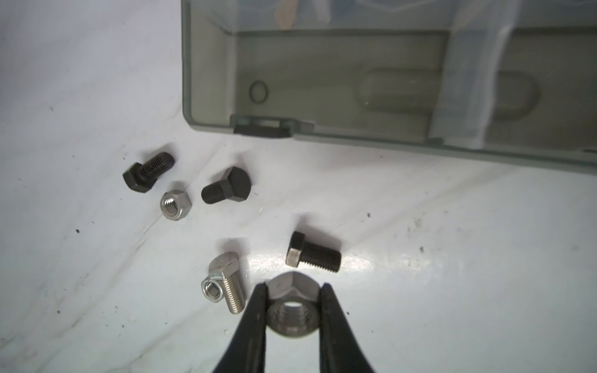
**Question:** If a spotlight sweeping sideways lit the shiny silver nut at (175, 204) first and then the black screw at (309, 253), which way was it moving, right or left?
A. left
B. right
**Answer:** B. right

**Question:** Rotate the picture 270 degrees clockwise. Does the shiny silver nut at (175, 204) end up below or above the black screw at (309, 253)?
A. above
B. below
**Answer:** B. below

